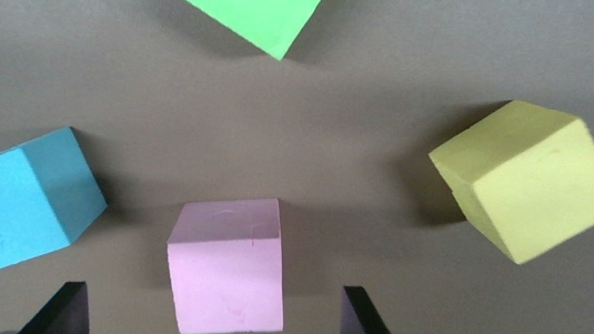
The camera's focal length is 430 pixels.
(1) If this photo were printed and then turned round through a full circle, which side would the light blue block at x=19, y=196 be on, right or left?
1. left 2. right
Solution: 1
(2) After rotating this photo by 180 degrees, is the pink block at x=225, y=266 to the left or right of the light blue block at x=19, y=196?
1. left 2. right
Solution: 1
